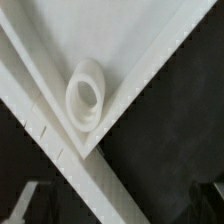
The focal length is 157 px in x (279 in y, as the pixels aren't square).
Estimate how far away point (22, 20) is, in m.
0.140
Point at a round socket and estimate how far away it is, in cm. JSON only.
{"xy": [88, 95], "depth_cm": 16.2}
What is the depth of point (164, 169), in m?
0.184
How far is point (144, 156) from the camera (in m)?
0.182
